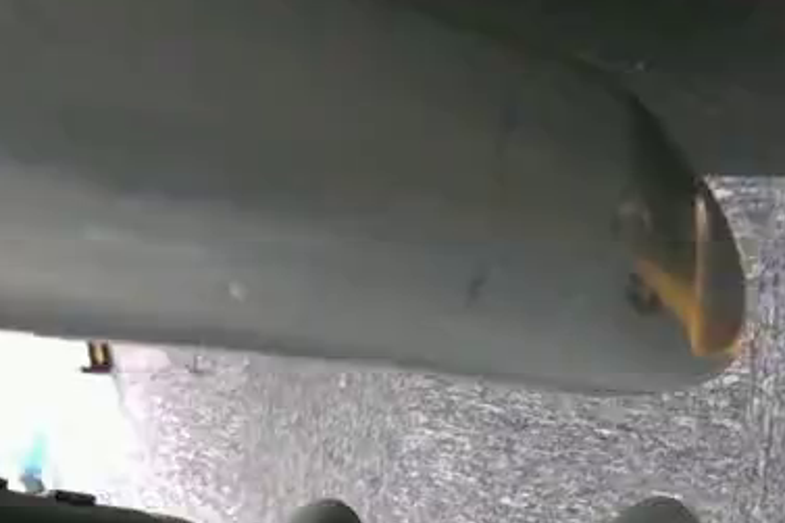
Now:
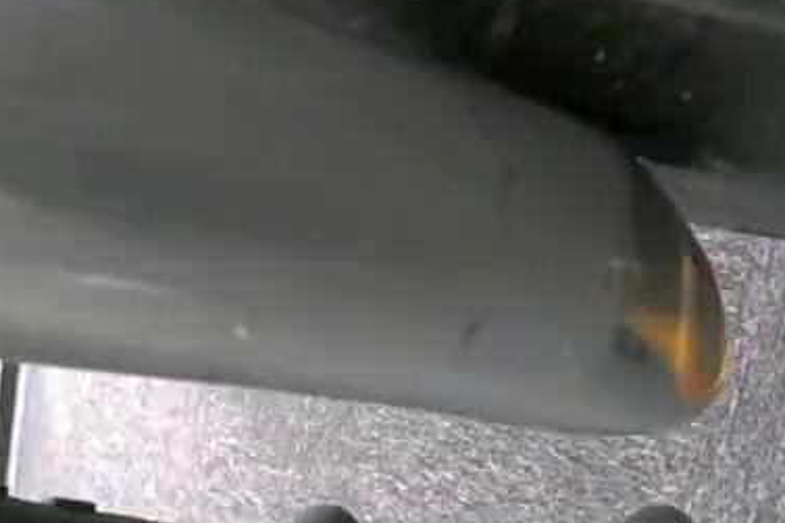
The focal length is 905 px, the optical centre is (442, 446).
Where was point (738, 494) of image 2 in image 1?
out of view
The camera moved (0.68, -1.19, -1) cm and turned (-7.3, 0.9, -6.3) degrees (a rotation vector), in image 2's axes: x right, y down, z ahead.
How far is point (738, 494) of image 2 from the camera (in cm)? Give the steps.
Same point in image 1: out of view, so can't triangulate
Depth by eye ≈ 55.4 cm
